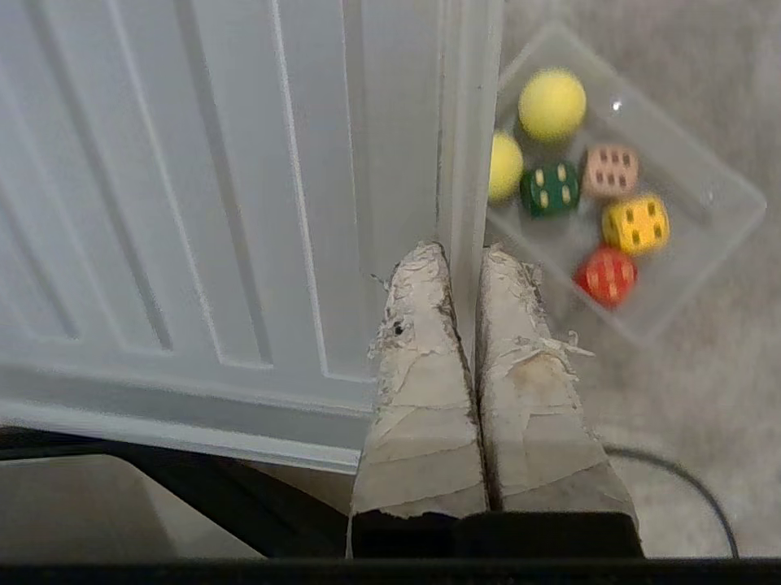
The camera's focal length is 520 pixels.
lens-to-yellow die at (635,225) distance - 50 centimetres.
width of the beige die at (611,171) in scene - 5 centimetres.
required jaw opening for the red die at (605,275) - 6 centimetres.
the dark green die at (550,188) z-depth - 50 centimetres.
